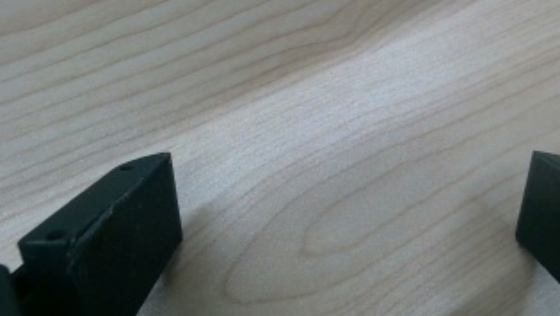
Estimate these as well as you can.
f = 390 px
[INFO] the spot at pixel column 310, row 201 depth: 12.0 cm
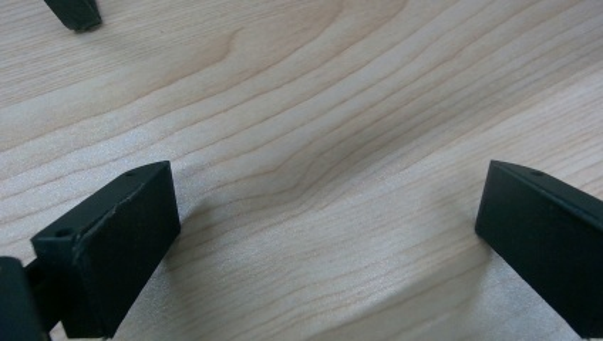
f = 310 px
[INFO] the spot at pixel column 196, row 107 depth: 12.3 cm
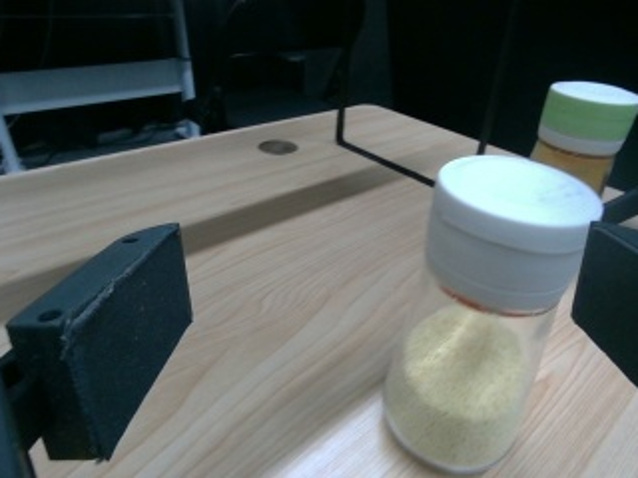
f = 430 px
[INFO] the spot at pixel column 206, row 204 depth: 38.3 cm
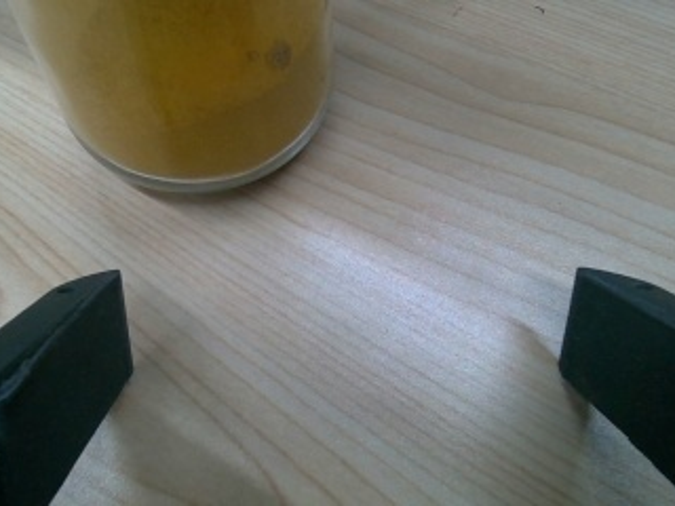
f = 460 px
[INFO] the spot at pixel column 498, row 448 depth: 8.5 cm
